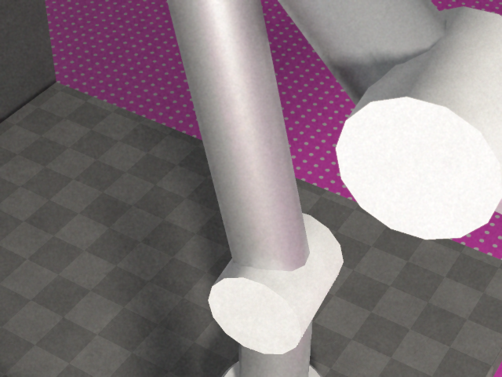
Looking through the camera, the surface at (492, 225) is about 2.30 metres away.
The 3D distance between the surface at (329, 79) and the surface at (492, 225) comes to 0.67 metres.
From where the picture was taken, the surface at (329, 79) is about 2.74 metres away.
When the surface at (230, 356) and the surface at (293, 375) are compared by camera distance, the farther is the surface at (230, 356).
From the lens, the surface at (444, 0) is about 3.07 metres away.
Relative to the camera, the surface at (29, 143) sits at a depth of 1.35 metres.
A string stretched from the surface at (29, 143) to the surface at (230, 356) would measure 0.46 metres.
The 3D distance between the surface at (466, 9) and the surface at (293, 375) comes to 0.47 metres.
